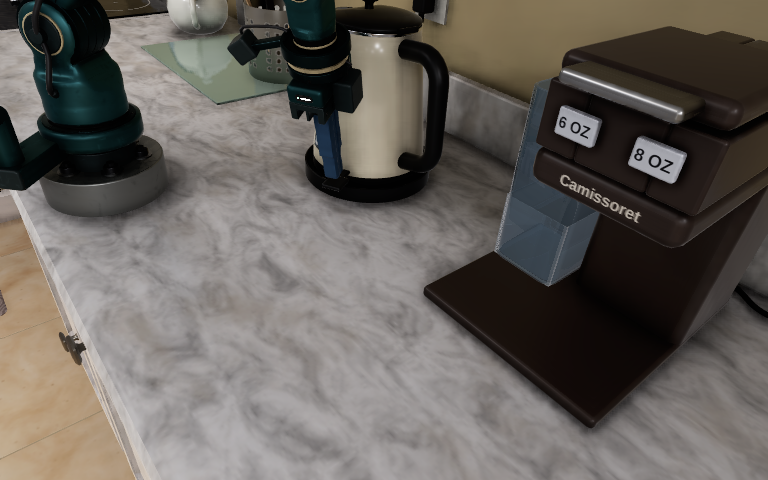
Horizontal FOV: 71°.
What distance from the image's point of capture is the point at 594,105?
0.347 meters

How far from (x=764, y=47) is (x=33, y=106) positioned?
1.017m

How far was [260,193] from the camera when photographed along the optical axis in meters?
0.720

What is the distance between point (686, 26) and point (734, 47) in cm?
25.3

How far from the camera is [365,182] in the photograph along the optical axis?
0.709 meters

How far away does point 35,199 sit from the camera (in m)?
0.675

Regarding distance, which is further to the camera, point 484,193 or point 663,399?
point 484,193

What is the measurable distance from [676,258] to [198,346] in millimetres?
445

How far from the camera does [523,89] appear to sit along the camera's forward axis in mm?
792

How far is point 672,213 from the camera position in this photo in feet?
1.092

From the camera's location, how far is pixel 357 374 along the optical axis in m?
0.482

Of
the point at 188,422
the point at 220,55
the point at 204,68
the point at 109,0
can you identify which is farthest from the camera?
the point at 109,0

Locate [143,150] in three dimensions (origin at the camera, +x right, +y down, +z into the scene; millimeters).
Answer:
(-307, -114, 683)

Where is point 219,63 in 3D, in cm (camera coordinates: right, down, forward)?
(-34.3, -36.8, 111.5)

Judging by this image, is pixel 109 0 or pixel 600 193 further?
pixel 109 0

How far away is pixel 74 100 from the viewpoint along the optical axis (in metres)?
0.596

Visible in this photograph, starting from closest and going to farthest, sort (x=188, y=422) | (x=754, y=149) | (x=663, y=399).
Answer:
1. (x=754, y=149)
2. (x=188, y=422)
3. (x=663, y=399)

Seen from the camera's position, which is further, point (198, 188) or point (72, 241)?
point (198, 188)

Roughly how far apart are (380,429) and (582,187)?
246mm

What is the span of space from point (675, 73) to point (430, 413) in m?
0.311

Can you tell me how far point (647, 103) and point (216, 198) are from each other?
54.8 centimetres

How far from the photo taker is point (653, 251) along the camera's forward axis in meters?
0.500

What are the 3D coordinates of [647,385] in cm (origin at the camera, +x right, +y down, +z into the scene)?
(24.2, 13.4, 49.3)
